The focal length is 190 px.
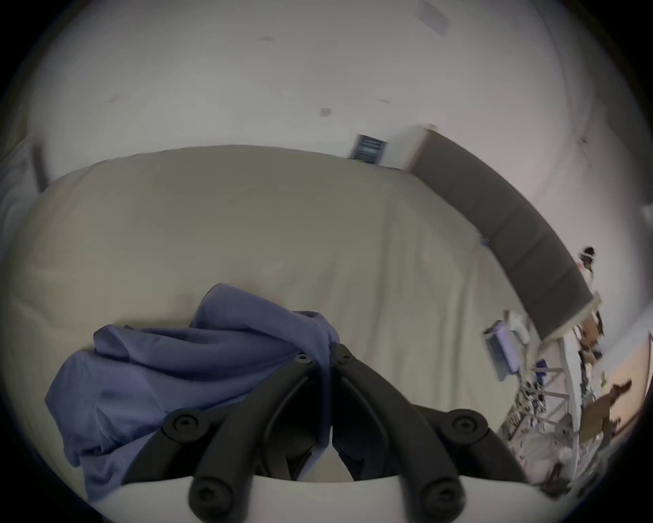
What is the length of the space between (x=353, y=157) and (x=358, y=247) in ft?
2.694

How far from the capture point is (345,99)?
0.713 m

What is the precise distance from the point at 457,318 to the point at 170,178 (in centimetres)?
84.2

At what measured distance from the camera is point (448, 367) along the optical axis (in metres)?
0.300

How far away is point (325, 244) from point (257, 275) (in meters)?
0.161

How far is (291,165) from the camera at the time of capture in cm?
63.6

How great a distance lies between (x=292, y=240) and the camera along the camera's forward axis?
377mm

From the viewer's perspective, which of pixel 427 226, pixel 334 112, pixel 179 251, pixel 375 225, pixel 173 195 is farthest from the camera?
pixel 334 112

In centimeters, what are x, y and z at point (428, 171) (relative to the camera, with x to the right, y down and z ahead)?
(47.7, -42.8, 76.4)

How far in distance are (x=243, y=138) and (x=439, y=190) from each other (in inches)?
35.40

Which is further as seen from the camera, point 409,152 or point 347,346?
point 409,152

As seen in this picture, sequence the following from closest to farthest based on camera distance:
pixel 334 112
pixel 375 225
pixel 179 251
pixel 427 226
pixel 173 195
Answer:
pixel 179 251
pixel 173 195
pixel 375 225
pixel 427 226
pixel 334 112

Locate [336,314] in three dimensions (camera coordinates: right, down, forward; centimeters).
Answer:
(1.6, 8.5, 30.3)

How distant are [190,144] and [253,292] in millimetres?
772

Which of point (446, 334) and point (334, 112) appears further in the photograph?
point (334, 112)

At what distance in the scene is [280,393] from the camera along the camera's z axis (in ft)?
0.203

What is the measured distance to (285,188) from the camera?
50.8cm

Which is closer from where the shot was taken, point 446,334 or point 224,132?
point 446,334

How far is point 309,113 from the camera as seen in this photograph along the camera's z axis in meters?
0.722

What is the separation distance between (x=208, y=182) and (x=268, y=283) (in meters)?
0.351

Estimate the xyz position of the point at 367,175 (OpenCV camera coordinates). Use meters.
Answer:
(0.183, -0.394, 0.809)

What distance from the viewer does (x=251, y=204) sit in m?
0.412

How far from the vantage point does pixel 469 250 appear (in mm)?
634
